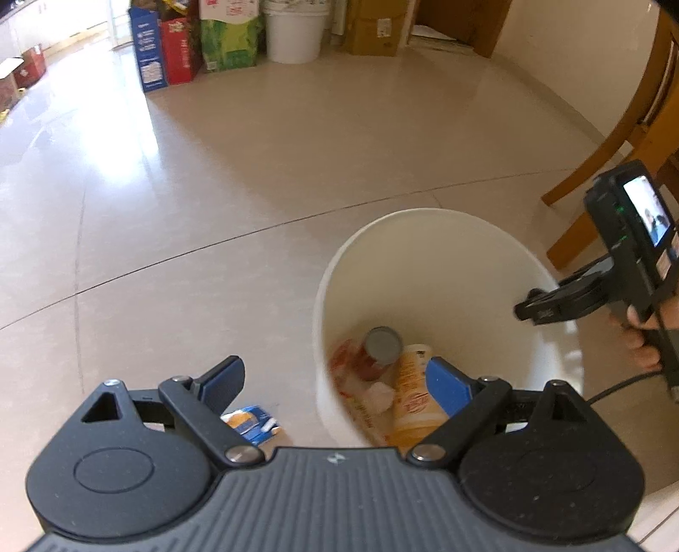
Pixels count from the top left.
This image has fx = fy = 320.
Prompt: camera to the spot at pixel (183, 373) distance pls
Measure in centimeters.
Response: ~42.9 cm

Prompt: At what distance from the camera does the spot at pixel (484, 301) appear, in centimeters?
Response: ~34.7 cm

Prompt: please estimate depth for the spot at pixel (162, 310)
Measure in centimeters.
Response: ~47.6 cm

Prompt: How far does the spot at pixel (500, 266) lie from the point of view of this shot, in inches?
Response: ~12.4 in

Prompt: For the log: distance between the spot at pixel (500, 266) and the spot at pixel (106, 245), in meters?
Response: ~0.684 m

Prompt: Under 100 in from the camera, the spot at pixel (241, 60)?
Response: Yes

